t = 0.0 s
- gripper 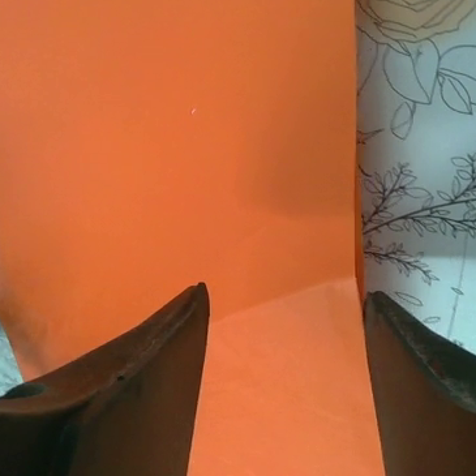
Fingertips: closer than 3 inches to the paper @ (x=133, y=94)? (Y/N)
N
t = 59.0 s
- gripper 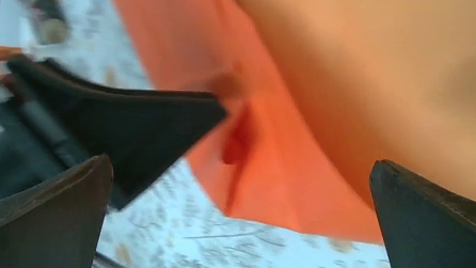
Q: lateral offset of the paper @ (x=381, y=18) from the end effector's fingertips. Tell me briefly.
Best guess: 2.5 inches right.
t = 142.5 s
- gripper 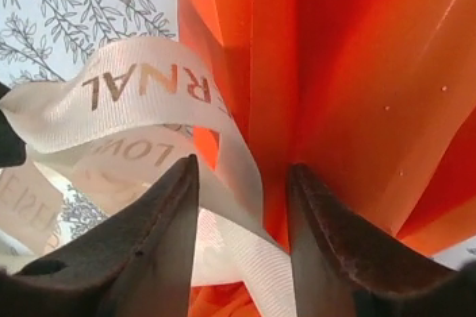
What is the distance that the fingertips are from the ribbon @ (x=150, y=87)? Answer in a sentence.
The fingertips are 1.6 inches from the ribbon @ (x=150, y=87).
